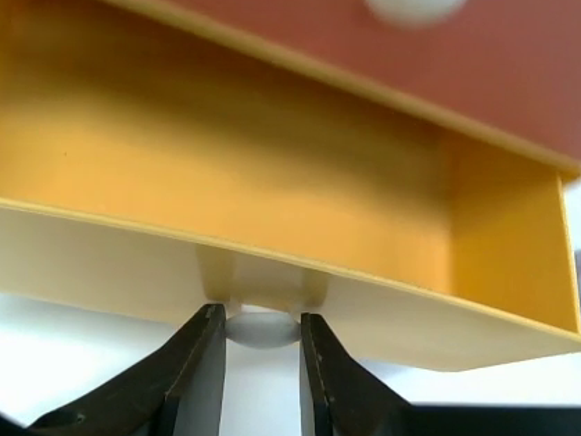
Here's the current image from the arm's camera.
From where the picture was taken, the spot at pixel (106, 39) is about 0.198 meters away.
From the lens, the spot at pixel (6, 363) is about 0.215 meters away.
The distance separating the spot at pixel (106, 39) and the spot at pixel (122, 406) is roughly 0.156 meters.
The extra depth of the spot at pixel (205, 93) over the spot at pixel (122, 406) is 0.129 meters.
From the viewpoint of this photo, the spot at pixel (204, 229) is 0.191 meters away.
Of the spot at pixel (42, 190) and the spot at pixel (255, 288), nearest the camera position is the spot at pixel (255, 288).
